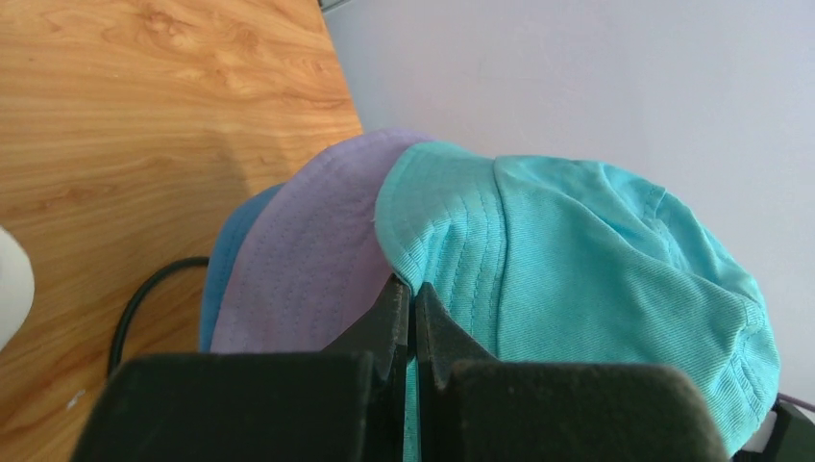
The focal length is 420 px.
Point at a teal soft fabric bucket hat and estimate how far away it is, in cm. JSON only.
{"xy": [581, 273], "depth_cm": 16.8}
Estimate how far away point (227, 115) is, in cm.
34.4
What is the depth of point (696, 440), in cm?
3.1
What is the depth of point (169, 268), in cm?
25.1
